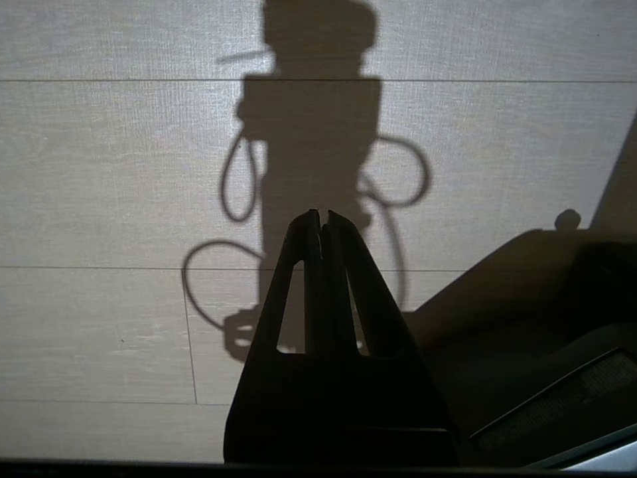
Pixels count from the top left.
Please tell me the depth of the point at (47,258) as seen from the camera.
457 millimeters

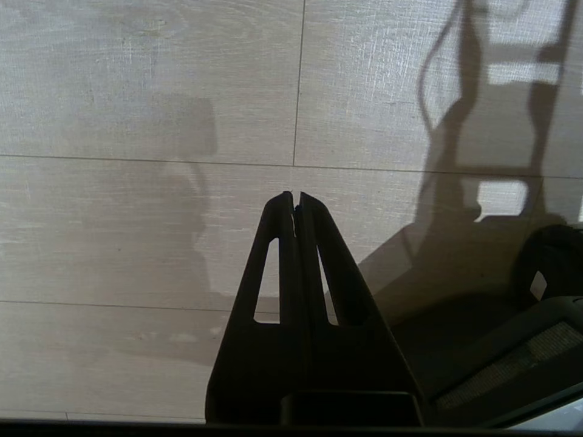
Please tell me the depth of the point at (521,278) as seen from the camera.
497 millimeters

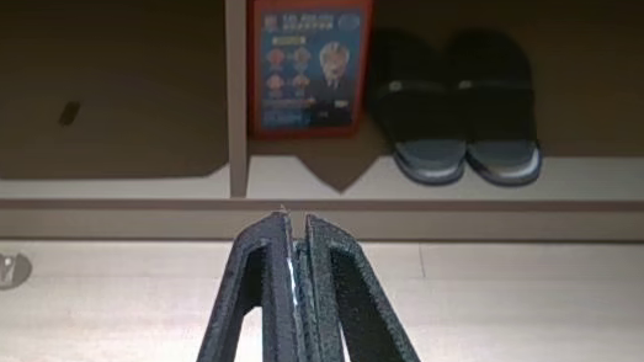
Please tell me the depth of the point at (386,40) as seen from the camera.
1102 millimeters

